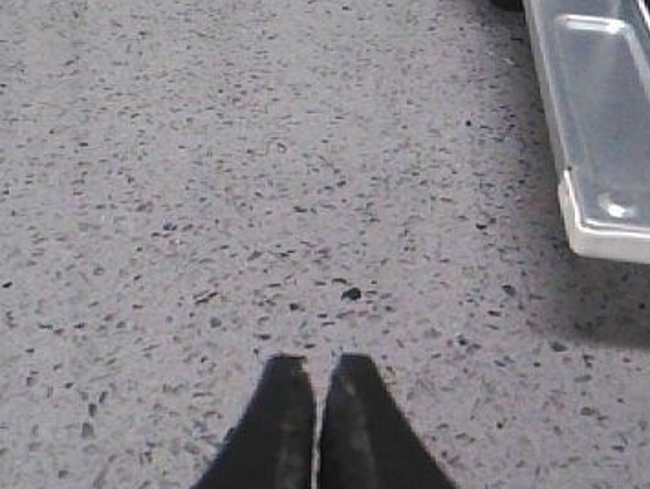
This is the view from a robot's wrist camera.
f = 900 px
Which has the lower depth value, the surface at (447, 24) or the surface at (359, 114)?
The surface at (359, 114).
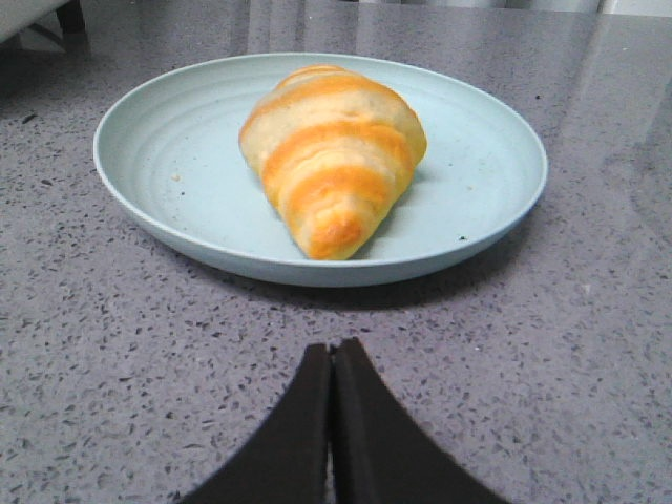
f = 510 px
Which has the lower depth value, the surface at (88, 403) or the surface at (27, 133)?
The surface at (88, 403).
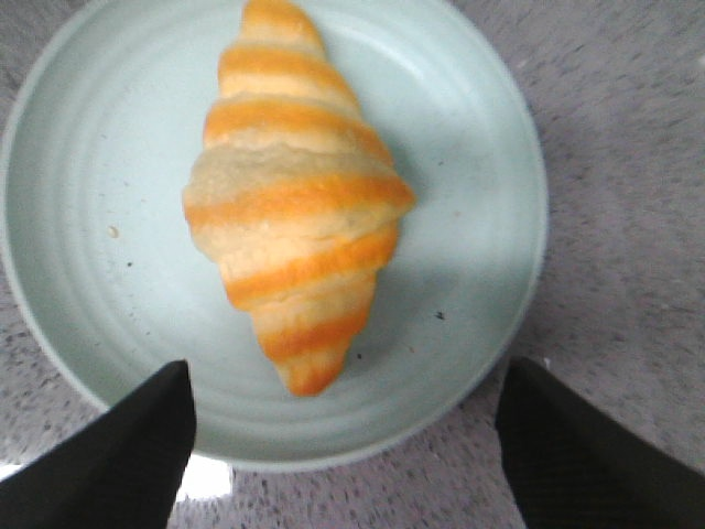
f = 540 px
Which has the lower depth value, the surface at (44, 385) or the surface at (339, 183)?
The surface at (339, 183).
